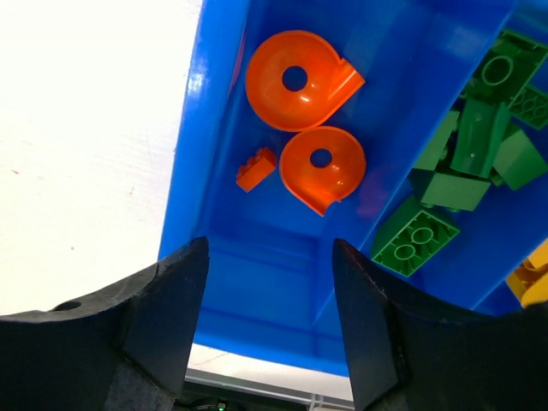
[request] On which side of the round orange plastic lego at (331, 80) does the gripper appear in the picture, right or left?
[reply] left
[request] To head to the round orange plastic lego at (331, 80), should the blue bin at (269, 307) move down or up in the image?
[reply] up
